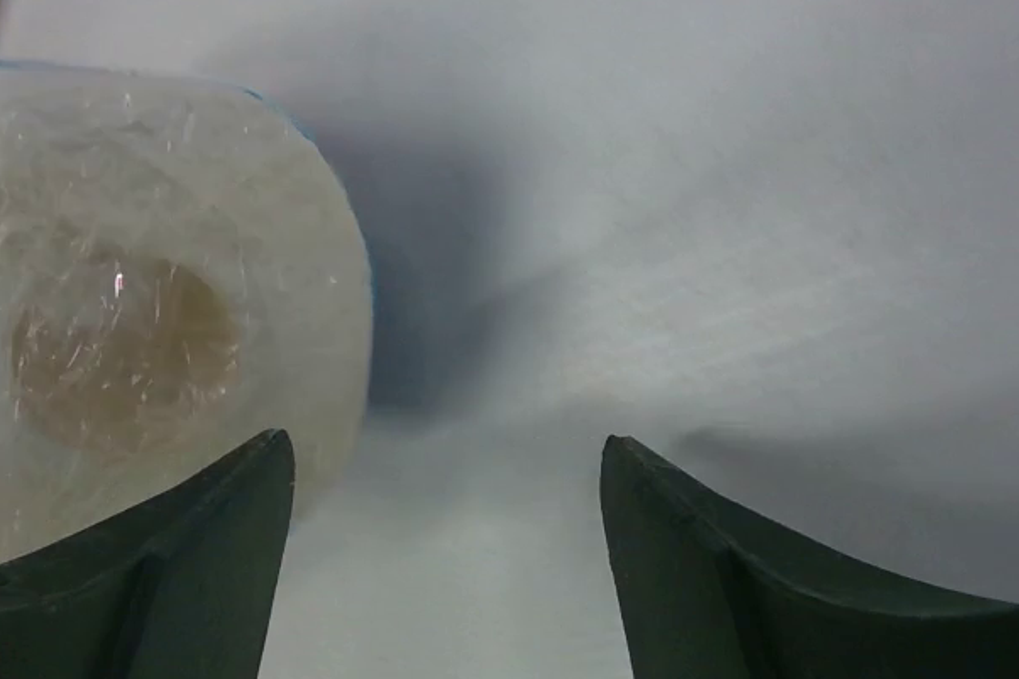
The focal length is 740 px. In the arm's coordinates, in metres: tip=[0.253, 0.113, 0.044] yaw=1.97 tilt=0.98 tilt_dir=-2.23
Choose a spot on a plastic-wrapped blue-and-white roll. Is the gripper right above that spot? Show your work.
Plastic-wrapped blue-and-white roll: pixel (68, 285)
Spot straight below the gripper: (550, 420)
Offset right in the image ≈ -0.064 m
Offset up in the image ≈ 0.033 m
Image right, in the arm's axes = (cos(yaw), sin(yaw)) = (cos(1.97), sin(1.97)) = (-0.389, 0.921)
Image up, in the arm's axes = (-sin(yaw), cos(yaw)) = (-0.921, -0.389)
Move = offset right · image right + offset up · image up = -0.064 · (-0.389, 0.921) + 0.033 · (-0.921, -0.389) = (-0.005, -0.072) m
Target = tip + move = (0.253, 0.113) + (-0.005, -0.072) = (0.248, 0.041) m
Distance to move = √((-0.005)² + (-0.072)²) = 0.072 m
Lined up (within 0.02 m)? 0.072 ≥ 0.02, so no
